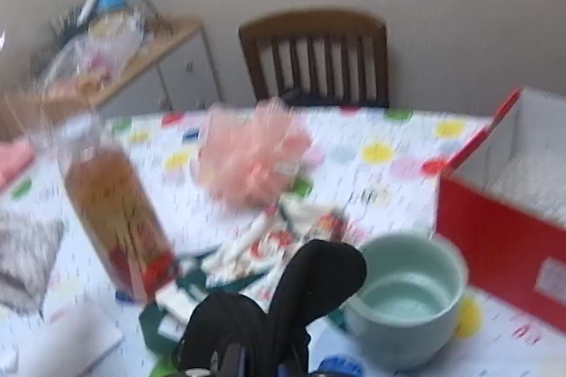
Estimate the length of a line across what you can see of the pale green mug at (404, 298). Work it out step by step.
Physical size ≈ 10.2 cm
Edges: (387, 368), (421, 234)
Size in the image = √((421 − 387)² + (368 − 234)²) = 138 px
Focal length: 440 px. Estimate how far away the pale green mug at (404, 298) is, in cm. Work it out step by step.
Distance from the camera = focal length × physical size / size in the image = 440 × 10.2 / 138 = 32.5 cm
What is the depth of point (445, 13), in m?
1.006
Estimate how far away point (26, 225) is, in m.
0.274
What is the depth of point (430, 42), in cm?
108.0
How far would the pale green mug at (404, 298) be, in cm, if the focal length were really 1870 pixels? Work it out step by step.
Distance from the camera = focal length × physical size / size in the image = 1870 × 10.2 / 138 = 138.2 cm
